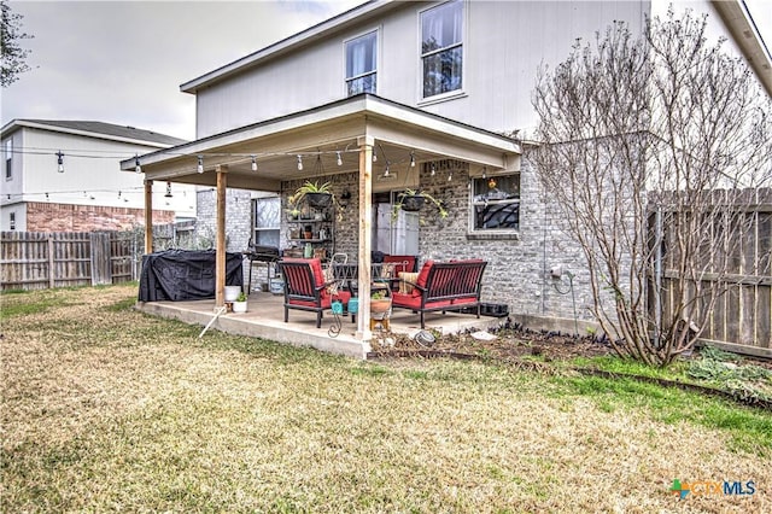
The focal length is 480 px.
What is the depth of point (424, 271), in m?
6.867
